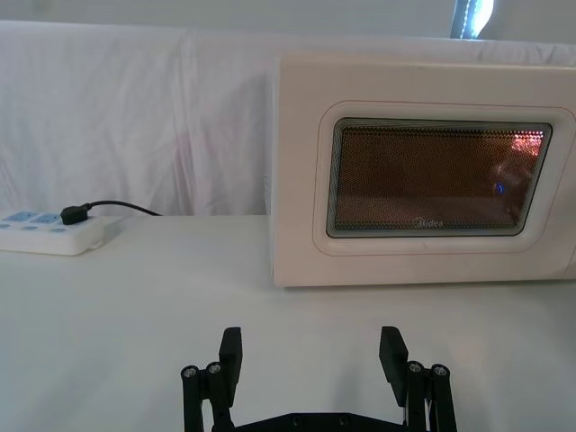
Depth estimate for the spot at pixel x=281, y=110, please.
~31.3 cm

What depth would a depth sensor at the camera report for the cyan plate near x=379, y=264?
not in the image

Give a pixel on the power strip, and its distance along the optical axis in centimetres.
x=49, y=232, 46.6 cm

